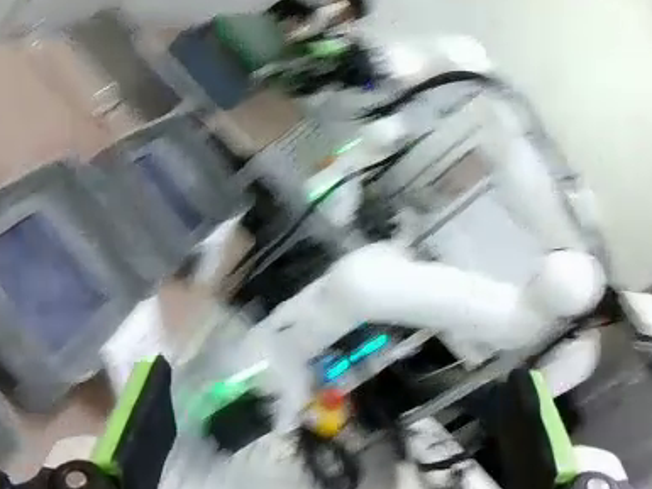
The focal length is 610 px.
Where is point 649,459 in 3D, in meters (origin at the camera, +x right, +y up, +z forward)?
(1.660, -1.100, 2.715)

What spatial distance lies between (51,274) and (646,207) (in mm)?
3725

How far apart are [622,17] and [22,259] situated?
3.532 metres

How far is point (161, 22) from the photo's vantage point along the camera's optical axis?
3602 mm

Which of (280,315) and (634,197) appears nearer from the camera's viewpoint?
(280,315)

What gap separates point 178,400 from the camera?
1.007 metres

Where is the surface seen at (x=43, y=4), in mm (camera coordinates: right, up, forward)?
(-1448, 1238, 2765)

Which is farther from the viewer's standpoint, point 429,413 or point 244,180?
point 244,180

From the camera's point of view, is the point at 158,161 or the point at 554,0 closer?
the point at 158,161

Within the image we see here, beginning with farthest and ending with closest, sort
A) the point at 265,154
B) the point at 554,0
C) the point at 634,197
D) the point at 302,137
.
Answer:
the point at 634,197 → the point at 554,0 → the point at 302,137 → the point at 265,154

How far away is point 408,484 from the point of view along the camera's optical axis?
119.2 cm

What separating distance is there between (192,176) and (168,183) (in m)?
0.049

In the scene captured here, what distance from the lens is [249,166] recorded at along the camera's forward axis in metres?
2.106

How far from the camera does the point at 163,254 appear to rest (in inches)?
35.96

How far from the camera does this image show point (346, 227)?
2.216 meters

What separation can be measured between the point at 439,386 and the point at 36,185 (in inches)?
77.85

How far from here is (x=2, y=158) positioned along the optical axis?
804 millimetres

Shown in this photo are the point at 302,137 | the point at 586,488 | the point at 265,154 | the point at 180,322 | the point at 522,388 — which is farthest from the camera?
the point at 302,137

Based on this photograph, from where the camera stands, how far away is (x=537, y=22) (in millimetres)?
3274

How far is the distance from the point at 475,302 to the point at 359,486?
520 mm

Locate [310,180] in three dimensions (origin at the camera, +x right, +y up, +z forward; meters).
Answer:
(-0.055, 0.234, 2.225)

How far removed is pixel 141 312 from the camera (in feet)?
2.392

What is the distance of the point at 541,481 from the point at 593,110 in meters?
3.755
